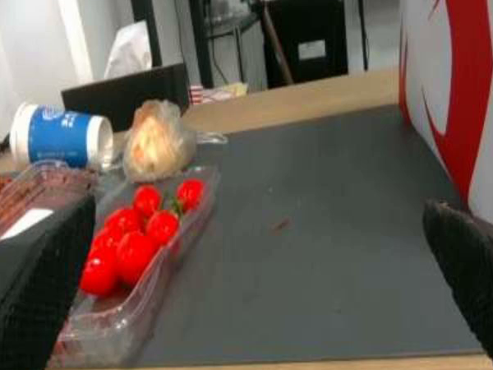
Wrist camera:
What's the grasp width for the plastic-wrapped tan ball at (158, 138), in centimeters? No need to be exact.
Close to 9 centimeters.
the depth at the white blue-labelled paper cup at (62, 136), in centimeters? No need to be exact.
54 centimeters.
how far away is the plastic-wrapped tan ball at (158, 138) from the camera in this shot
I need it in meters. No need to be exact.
Roughly 0.48 meters.
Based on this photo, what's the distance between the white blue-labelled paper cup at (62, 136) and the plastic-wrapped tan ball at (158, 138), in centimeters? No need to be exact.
About 15 centimeters, straight-line.
